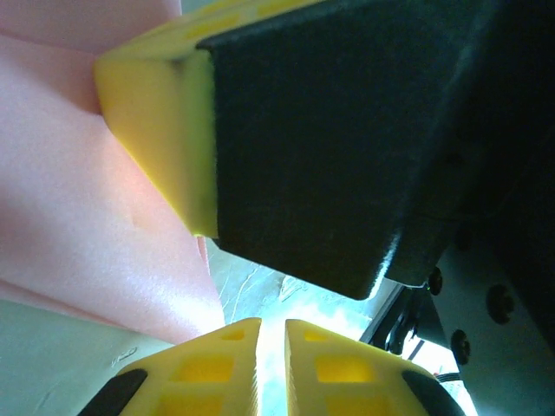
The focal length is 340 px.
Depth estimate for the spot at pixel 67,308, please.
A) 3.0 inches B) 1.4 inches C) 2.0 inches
A
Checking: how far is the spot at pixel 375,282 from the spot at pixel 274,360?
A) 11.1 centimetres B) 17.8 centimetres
A
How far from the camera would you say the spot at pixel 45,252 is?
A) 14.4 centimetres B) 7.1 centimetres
B
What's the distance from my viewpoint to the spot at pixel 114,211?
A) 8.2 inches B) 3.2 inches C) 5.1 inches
B
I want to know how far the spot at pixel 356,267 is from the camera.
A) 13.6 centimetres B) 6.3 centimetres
B
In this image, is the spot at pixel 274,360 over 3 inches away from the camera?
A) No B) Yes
B
